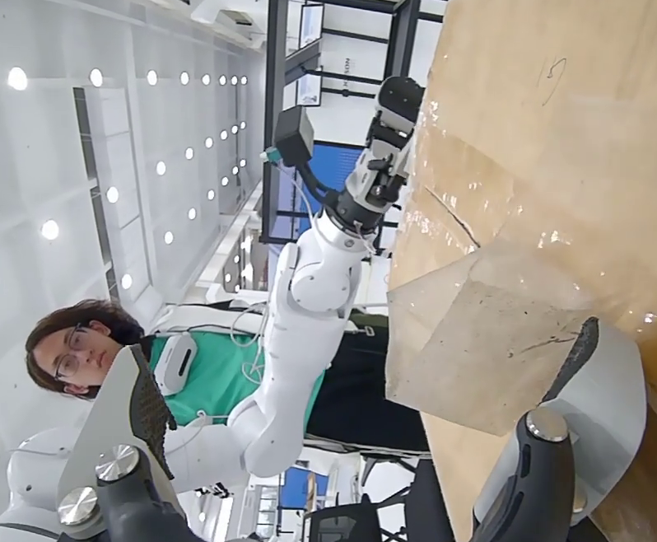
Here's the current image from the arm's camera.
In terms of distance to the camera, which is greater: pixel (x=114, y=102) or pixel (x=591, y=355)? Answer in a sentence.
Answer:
Pixel (x=114, y=102) is further away.
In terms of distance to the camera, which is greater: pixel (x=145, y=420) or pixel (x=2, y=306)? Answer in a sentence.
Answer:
Pixel (x=2, y=306) is further away.
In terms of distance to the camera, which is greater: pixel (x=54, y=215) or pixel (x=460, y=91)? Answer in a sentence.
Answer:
Pixel (x=54, y=215) is further away.
